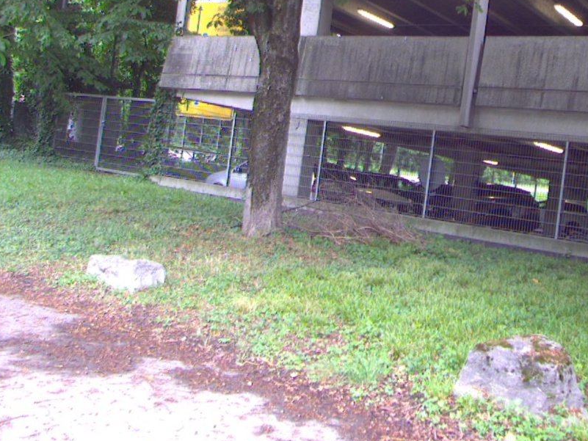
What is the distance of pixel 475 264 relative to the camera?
8313mm

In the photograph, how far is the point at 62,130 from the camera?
24.1 meters

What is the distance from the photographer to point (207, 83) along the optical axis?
54.0 ft

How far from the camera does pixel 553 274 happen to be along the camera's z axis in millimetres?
8140

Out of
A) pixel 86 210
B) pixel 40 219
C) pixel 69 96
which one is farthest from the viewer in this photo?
pixel 69 96

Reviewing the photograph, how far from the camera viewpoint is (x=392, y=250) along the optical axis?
28.7 ft

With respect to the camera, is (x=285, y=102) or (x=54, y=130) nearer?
(x=285, y=102)

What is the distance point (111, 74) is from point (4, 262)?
17661 mm

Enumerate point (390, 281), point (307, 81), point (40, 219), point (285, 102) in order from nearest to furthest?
point (390, 281) < point (285, 102) < point (40, 219) < point (307, 81)

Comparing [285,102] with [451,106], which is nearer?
[285,102]

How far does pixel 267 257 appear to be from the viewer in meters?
8.10

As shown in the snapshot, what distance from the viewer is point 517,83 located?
1158 centimetres

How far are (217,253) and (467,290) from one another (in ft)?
9.28

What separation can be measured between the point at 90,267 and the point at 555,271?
5.25m

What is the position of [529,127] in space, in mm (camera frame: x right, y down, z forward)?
(3923, -1498, 11605)

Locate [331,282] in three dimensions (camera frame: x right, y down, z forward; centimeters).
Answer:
(37, 56, 698)

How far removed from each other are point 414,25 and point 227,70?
5601 mm

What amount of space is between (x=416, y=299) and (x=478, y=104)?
6556 mm

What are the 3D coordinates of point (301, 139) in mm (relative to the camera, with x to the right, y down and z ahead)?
(187, -1598, 14816)

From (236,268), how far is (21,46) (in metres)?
10.4

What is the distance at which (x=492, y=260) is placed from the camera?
905cm

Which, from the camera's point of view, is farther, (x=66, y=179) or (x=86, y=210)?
(x=66, y=179)

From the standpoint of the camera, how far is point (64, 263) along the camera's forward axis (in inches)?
297
